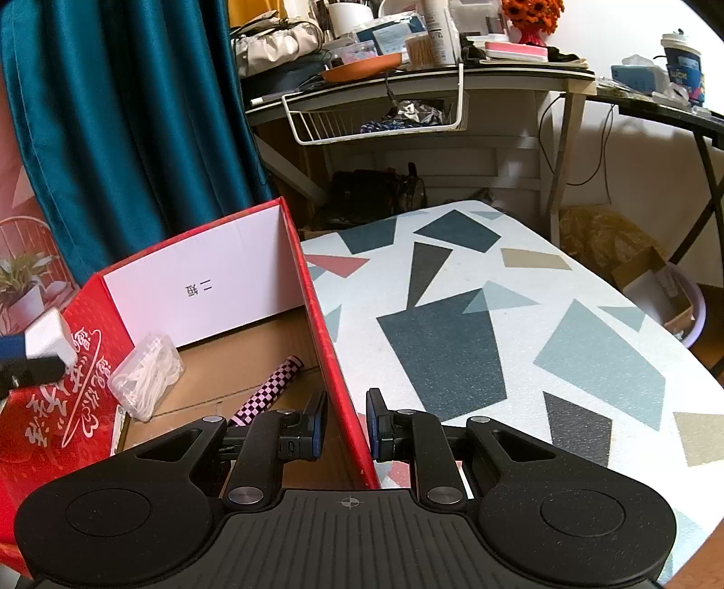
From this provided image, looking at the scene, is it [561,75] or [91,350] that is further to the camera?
[561,75]

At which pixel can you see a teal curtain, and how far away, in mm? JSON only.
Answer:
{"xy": [113, 136], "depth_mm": 394}

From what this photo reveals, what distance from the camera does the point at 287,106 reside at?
0.561 m

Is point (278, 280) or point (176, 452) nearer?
point (176, 452)

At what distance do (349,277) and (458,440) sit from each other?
13.59 inches

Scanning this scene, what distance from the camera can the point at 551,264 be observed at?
0.354m

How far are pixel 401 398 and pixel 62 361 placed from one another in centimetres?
23.9

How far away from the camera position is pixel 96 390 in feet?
0.774

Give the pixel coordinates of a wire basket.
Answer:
(376, 123)

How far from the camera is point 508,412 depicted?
21.7 centimetres

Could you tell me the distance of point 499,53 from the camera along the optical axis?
37.6 cm

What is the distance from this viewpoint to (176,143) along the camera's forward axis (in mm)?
460

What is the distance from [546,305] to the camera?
0.297m

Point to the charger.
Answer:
(48, 338)

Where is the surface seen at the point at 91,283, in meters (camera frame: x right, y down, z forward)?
(-0.260, -0.033, 0.273)

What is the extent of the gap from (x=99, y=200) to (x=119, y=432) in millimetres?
412

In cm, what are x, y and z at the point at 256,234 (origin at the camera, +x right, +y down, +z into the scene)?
(-8.8, -8.0, 31.7)

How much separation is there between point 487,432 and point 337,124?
67.6cm

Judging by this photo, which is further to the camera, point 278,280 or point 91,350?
point 278,280

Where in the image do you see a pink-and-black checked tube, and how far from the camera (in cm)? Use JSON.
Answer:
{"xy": [276, 388], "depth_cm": 26.7}

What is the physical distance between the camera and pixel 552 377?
9.05 inches
